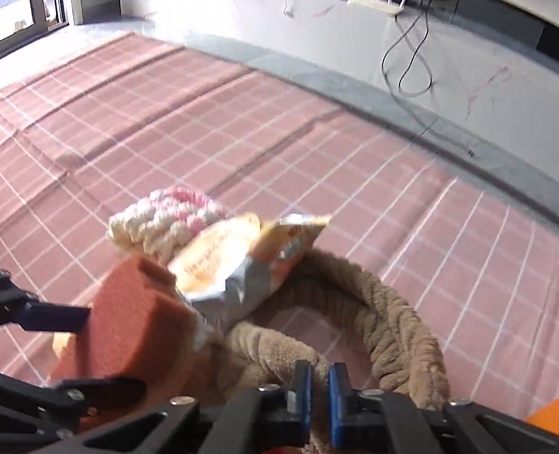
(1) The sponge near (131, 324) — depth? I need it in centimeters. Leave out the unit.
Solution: 18.9
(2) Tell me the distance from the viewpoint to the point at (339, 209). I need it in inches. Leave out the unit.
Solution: 15.4
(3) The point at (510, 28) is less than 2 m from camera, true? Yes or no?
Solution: yes
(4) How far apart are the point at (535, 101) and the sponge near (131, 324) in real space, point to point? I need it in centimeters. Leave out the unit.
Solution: 132.6
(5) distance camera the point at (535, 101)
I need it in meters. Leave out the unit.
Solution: 1.056
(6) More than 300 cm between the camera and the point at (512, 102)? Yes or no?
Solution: no
